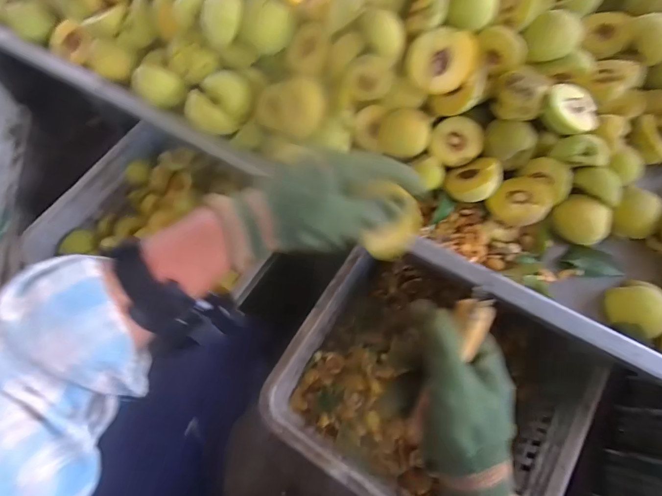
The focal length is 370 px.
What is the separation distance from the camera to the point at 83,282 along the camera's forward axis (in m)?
0.226

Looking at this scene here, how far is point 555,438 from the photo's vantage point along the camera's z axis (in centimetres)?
45.8

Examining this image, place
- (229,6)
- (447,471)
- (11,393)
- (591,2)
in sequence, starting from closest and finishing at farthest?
(11,393), (447,471), (229,6), (591,2)

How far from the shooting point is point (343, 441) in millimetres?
549

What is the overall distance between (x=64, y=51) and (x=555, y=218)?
0.645 m

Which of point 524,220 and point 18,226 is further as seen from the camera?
point 18,226

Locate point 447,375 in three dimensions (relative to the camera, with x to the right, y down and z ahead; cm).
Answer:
(8.1, 8.8, 25.4)

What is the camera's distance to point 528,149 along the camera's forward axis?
0.411 metres

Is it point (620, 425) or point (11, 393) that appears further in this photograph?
point (620, 425)

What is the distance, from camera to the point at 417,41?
1.210 ft

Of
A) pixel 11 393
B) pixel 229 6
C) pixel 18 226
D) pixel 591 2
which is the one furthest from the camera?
pixel 18 226

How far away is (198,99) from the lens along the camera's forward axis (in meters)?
0.404

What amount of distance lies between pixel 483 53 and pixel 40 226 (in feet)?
2.257

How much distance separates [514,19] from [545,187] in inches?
7.22

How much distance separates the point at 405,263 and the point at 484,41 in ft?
1.150

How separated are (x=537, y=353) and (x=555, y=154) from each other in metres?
0.354

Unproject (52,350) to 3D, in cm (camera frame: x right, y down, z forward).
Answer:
(-15.8, 5.8, 20.8)

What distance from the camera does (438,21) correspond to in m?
0.385

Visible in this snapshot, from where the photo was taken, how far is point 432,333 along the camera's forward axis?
0.890 ft

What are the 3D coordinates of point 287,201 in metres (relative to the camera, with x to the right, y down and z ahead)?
(-0.030, -0.032, 0.253)

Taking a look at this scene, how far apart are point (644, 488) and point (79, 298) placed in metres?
0.750

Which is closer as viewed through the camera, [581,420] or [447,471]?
[447,471]

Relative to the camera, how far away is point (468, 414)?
0.244m
